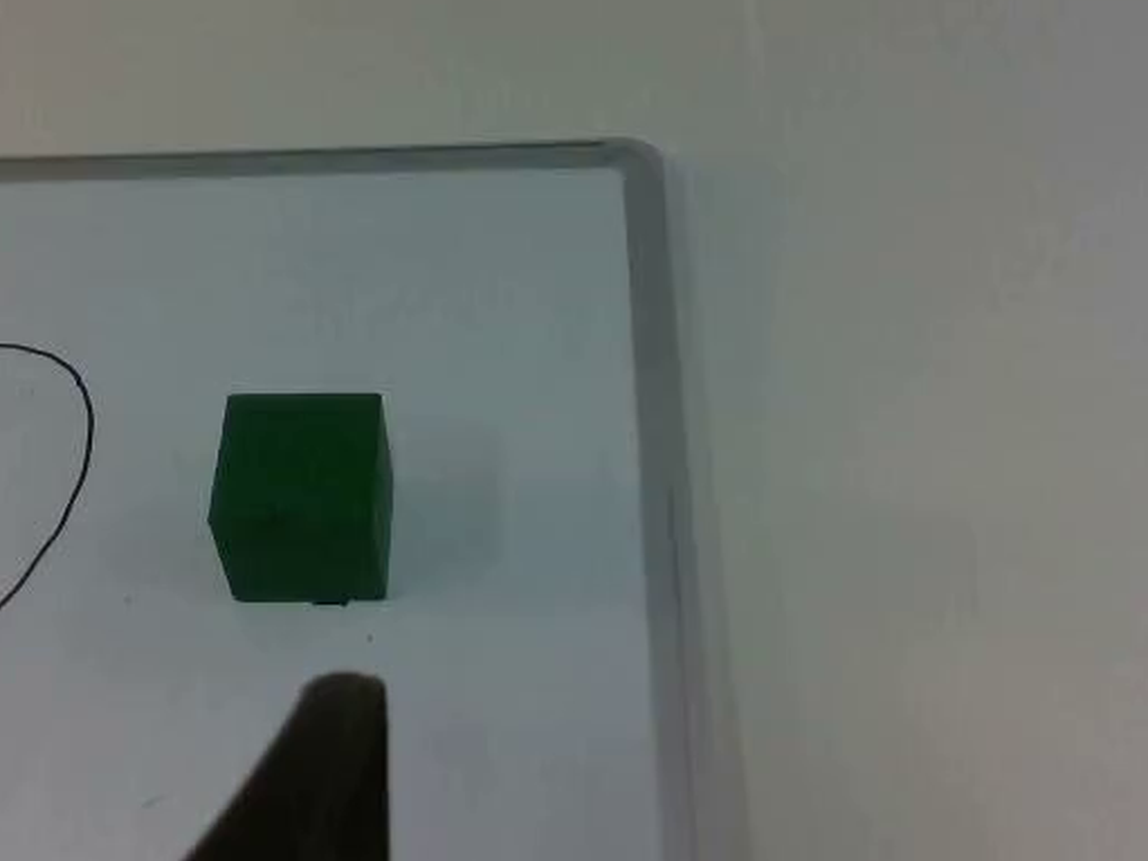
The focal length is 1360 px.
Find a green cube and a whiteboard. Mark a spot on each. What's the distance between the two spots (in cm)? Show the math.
Green cube: at (299, 515), depth ≈ 40.4 cm
Whiteboard: at (55, 754), depth ≈ 41.4 cm
Gap across the image ≈ 10.4 cm
Depth gap = 41.4 - 40.4 = 1.0 cm
Total distance = √(gap across the image² + depth gap²) = √(10.4² + 1.0²) = 10.4 cm
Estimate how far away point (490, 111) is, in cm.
60.5
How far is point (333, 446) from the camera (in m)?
0.418
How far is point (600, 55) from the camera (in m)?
0.625
